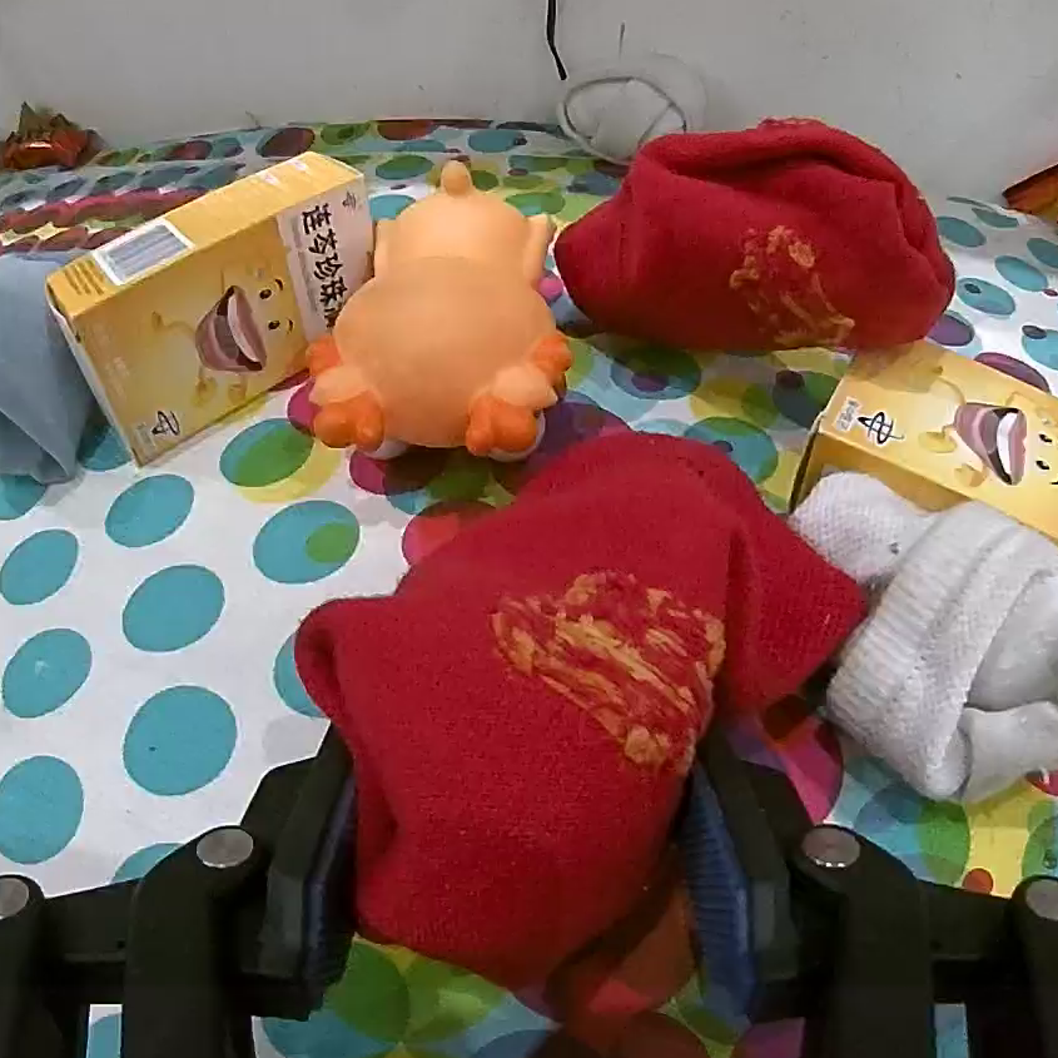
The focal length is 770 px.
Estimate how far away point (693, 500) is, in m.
0.11
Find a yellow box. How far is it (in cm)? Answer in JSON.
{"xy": [195, 312], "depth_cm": 17.6}
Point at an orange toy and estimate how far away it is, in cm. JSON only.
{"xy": [446, 352], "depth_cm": 15.5}
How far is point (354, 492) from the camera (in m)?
0.18
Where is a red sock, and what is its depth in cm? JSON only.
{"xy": [522, 708], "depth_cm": 8.6}
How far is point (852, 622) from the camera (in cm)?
11.9
